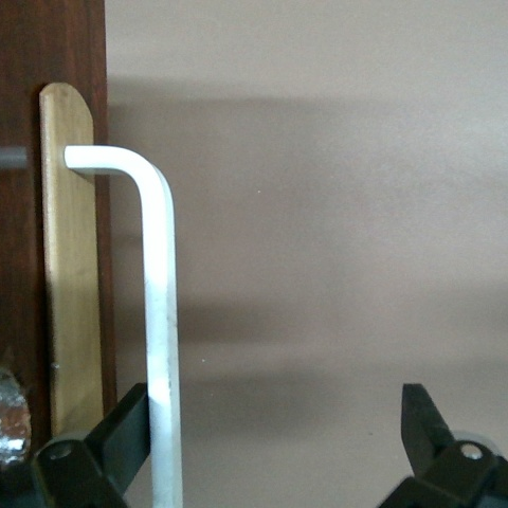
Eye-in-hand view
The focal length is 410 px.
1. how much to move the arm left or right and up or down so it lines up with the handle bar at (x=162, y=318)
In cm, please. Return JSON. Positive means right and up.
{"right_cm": -3.7, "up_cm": 4.6}
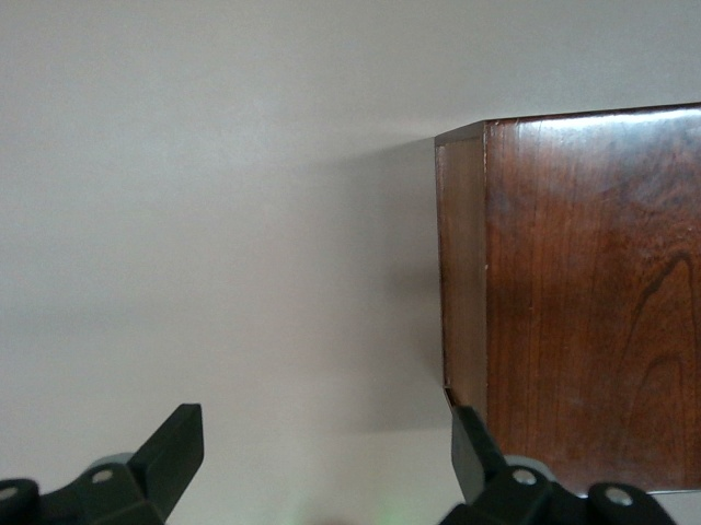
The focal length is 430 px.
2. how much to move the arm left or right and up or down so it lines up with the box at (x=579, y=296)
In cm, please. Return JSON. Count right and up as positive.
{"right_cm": 19.6, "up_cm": 2.1}
